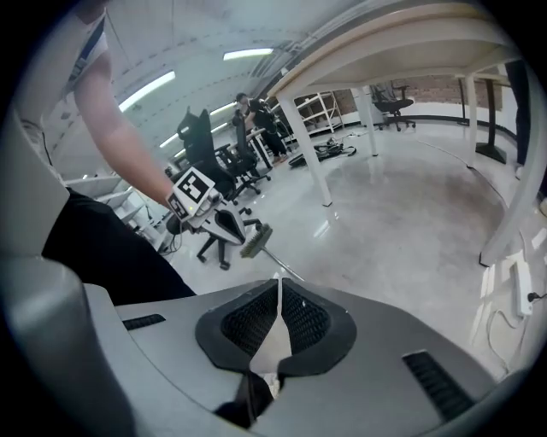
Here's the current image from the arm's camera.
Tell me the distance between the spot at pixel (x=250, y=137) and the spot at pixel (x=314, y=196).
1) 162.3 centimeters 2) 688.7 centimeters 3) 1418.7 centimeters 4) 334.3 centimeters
1
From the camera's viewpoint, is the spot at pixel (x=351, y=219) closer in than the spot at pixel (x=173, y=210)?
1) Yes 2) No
2
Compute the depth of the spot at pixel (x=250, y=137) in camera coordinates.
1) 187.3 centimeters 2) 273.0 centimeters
1
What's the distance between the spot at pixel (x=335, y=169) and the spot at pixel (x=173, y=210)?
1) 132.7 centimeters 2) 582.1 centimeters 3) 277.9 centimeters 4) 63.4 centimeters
1
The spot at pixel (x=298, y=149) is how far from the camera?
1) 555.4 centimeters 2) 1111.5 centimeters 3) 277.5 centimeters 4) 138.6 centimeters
3
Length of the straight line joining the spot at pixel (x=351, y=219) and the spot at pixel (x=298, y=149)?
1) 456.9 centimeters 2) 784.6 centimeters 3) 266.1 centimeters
3
